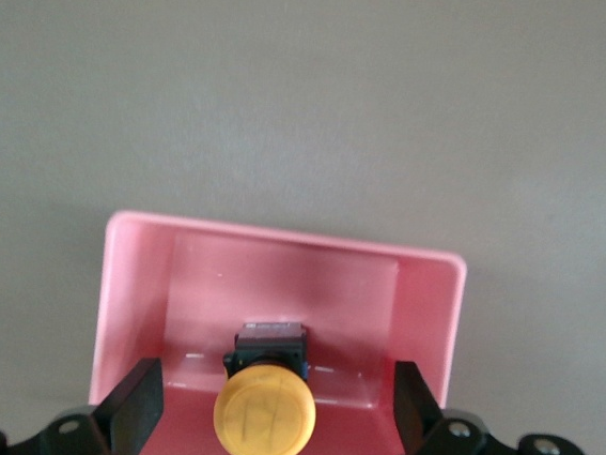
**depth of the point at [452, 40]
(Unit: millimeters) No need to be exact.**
Close to 234mm.

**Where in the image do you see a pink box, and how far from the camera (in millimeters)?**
[423, 305], 206mm

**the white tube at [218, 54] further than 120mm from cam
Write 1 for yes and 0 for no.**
This image doesn't seem to have a white tube in it.

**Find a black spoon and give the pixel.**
I can't spot any black spoon.

